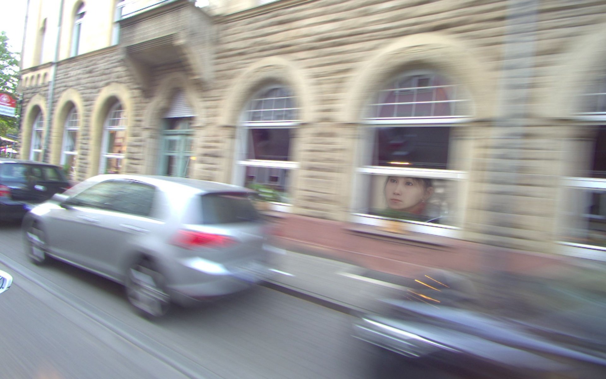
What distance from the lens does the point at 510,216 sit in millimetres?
4742

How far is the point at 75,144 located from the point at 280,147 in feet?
30.1

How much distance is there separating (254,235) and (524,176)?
4.07 m

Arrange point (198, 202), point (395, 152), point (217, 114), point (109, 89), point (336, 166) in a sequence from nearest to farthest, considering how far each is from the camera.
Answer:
1. point (198, 202)
2. point (336, 166)
3. point (217, 114)
4. point (109, 89)
5. point (395, 152)

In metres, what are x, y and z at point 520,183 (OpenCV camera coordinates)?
(3.25, -0.21, 4.68)

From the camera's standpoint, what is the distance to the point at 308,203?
6536 millimetres

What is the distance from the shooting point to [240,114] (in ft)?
25.8

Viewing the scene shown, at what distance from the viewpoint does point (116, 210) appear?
12.1 feet

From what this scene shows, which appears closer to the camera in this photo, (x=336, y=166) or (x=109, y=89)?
(x=336, y=166)

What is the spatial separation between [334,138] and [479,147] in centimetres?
259

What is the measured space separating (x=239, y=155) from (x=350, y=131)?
127 inches

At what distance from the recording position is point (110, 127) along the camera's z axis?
1124 centimetres

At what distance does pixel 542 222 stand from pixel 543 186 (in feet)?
1.65

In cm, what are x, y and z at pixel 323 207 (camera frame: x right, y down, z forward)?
(39, 19, 633)

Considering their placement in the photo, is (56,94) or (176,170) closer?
(176,170)

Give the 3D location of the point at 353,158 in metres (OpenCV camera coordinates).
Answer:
(0.96, -0.75, 6.11)

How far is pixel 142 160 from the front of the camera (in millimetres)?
9552

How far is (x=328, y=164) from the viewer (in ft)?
20.8

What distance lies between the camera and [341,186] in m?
6.16

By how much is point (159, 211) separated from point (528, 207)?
507 centimetres

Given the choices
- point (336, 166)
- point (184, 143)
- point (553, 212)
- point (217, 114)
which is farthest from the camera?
point (184, 143)

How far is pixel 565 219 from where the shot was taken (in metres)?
4.45

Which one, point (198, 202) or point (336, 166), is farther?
point (336, 166)
